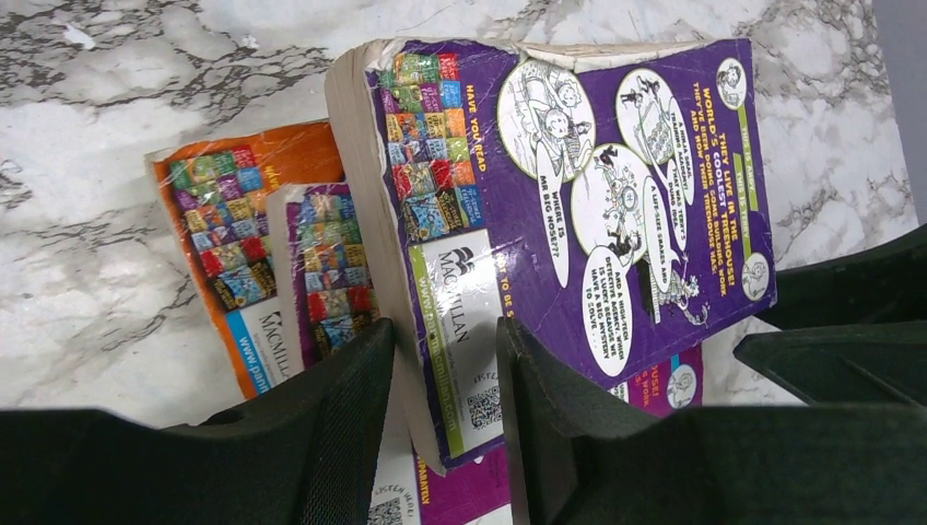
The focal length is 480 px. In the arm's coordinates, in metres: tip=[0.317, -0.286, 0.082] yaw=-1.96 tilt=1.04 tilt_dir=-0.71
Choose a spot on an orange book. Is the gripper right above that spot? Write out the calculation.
Orange book: pixel (216, 175)
Spot straight below the gripper: (444, 327)
Gap right in the image ≈ -0.064 m
Gap up in the image ≈ 0.049 m
Image right, in the arm's axes = (cos(yaw), sin(yaw)) = (cos(-1.96), sin(-1.96)) = (-0.379, -0.925)
Image up, in the arm's axes = (-sin(yaw), cos(yaw)) = (0.925, -0.379)
Move = gap right × image right + gap up × image up = -0.064 × (-0.379, -0.925) + 0.049 × (0.925, -0.379) = (0.070, 0.041) m
Goal = tip + move = (0.317, -0.286) + (0.070, 0.041) = (0.387, -0.245) m
Distance to move = √(0.070² + 0.041²) = 0.081 m
Lined up (within 0.02 m)? 0.081 ≥ 0.02, so no
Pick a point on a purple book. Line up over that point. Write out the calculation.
Purple book: pixel (571, 190)
Spot straight below the gripper: (444, 327)
Gap right in the image ≈ 0.046 m
Gap up in the image ≈ 0.047 m
Image right, in the arm's axes = (cos(yaw), sin(yaw)) = (cos(-1.96), sin(-1.96)) = (-0.379, -0.925)
Image up, in the arm's axes = (-sin(yaw), cos(yaw)) = (0.925, -0.379)
Move = gap right × image right + gap up × image up = 0.046 × (-0.379, -0.925) + 0.047 × (0.925, -0.379) = (0.026, -0.060) m
Goal = tip + move = (0.317, -0.286) + (0.026, -0.060) = (0.343, -0.346) m
Distance to move = √(0.026² + (-0.060)²) = 0.065 m
Lined up before the move (within 0.02 m)? 0.065 ≥ 0.02, so no
